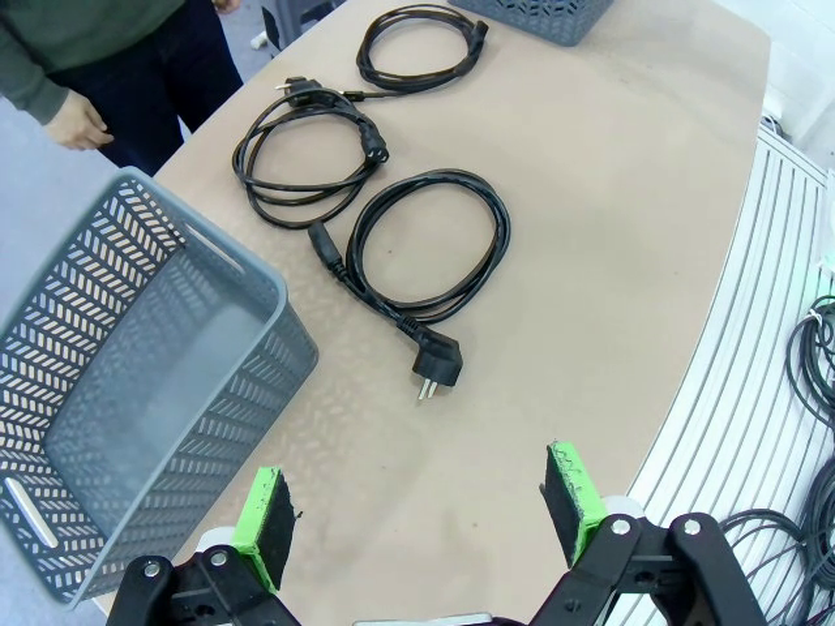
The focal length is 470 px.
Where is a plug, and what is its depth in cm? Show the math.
Pixel: (439, 361)
Opposite edges: (414, 363), (462, 363)
Span in pixels = 462 - 414 = 48 px
True span ≈ 3.7 cm
Distance from the camera = focal length × true span / span in pixels = 470 × 3.7 / 48 = 36.2 cm
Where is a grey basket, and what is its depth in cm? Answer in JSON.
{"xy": [158, 348], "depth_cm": 40.6}
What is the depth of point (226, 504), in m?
0.361
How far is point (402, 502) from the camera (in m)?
0.357
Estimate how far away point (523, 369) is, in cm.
38.7
